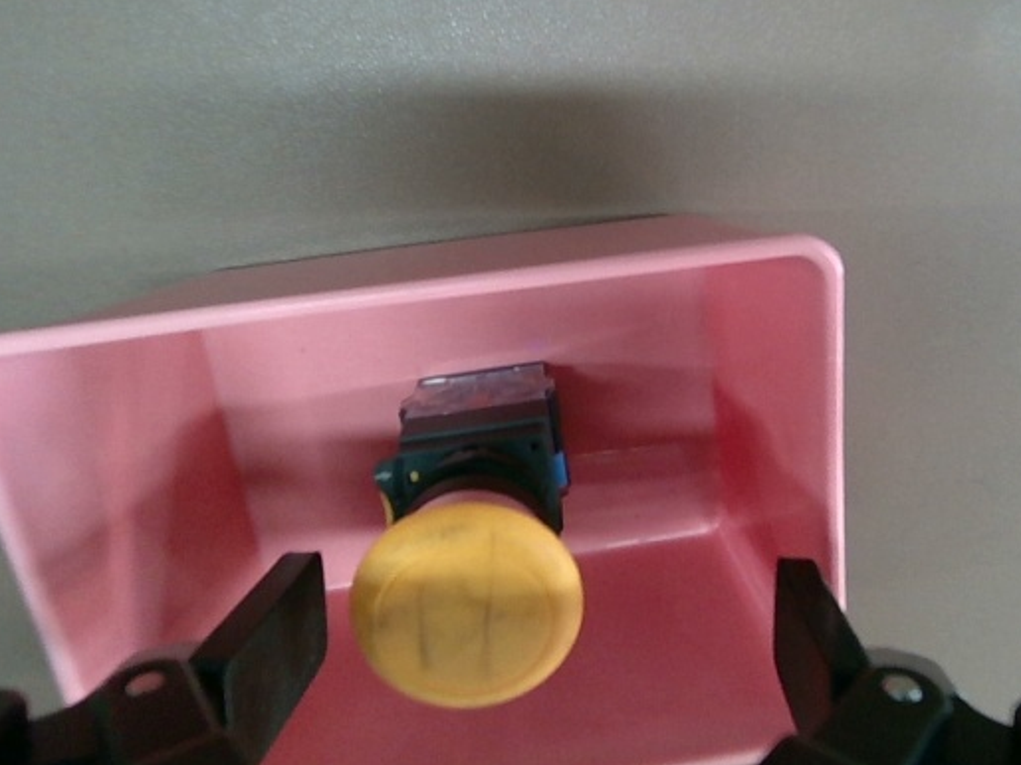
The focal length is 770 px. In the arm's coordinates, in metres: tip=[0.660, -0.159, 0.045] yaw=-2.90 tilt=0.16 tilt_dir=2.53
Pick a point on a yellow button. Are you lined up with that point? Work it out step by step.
Yellow button: at (466, 609)
Going straight down, the gripper lands at: (547, 476)
Offset right in the image: about -0.016 m
Offset up in the image: about 0.018 m (measured in the arm's xy plane; from this camera angle, the point appears below the landing spot)
Image right, in the arm's axes = (cos(yaw), sin(yaw)) = (cos(-2.90), sin(-2.90)) = (-0.971, -0.239)
Image up, in the arm's axes = (-sin(yaw), cos(yaw)) = (0.239, -0.971)
Move = offset right * image right + offset up * image up = -0.016 * (-0.971, -0.239) + 0.018 * (0.239, -0.971) = (0.020, -0.014) m
Target = tip + move = (0.660, -0.159) + (0.020, -0.014) = (0.680, -0.173) m
Length of the move = sqrt(0.020^2 + (-0.014)^2) = 0.024 m
Lined up (within 0.02 m)? 0.024 >= 0.02, so no
